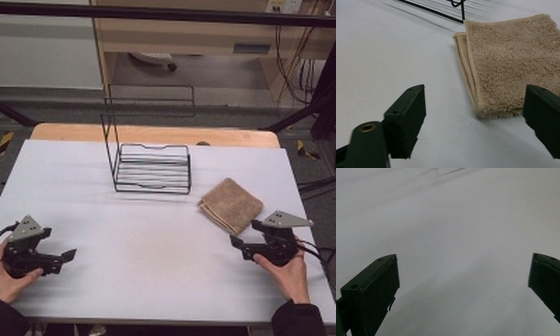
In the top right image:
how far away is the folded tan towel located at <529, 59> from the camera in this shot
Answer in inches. About 6.4 in.
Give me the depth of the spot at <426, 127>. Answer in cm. About 15.0 cm.
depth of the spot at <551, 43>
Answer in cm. About 17.1 cm.
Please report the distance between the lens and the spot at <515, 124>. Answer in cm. About 13.8 cm.
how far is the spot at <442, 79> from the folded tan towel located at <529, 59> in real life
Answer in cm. About 10.2 cm.
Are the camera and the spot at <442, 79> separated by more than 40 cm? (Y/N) N.
